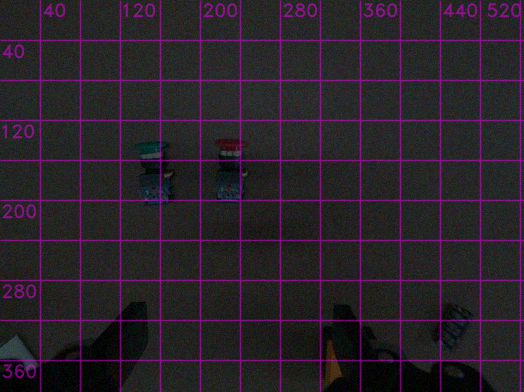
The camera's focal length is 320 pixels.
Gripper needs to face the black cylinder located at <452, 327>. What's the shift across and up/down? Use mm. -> right: 279, down: 157
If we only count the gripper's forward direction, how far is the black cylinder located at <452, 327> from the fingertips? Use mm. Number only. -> 261
